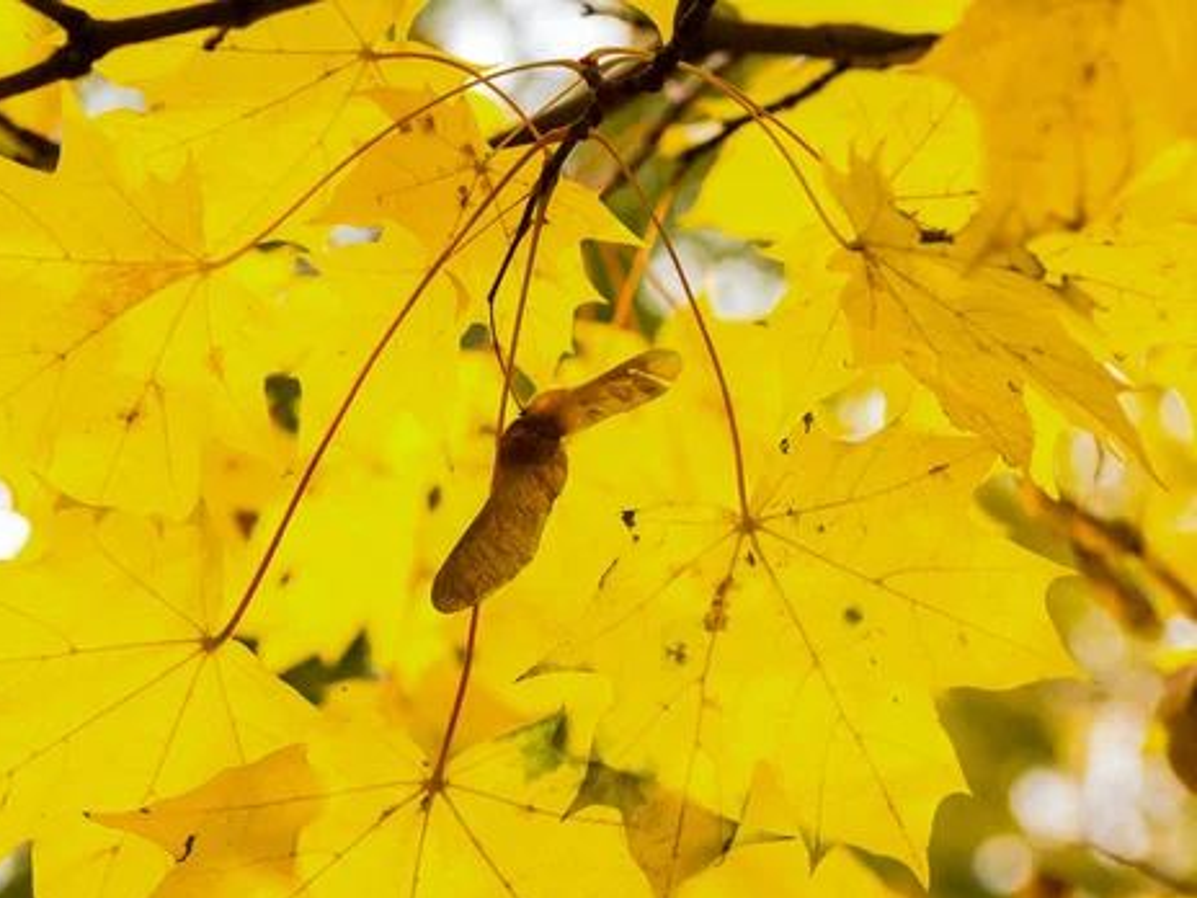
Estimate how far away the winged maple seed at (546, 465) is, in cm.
89.1
